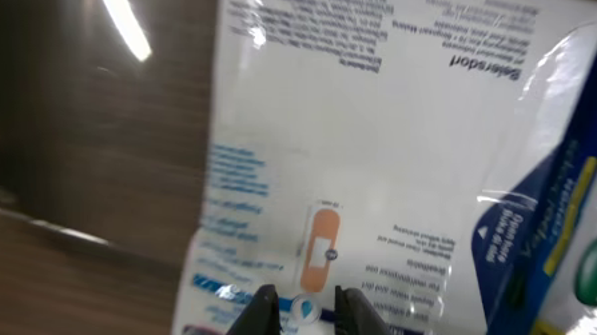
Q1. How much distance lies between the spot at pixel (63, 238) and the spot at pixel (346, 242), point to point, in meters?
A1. 0.118m

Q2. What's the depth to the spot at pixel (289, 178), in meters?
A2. 0.107m

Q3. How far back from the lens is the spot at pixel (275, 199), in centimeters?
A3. 11.0cm

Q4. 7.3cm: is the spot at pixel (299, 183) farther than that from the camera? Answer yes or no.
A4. yes

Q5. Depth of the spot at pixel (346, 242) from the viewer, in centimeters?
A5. 11.0cm

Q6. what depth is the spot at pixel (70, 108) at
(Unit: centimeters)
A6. 15.2cm

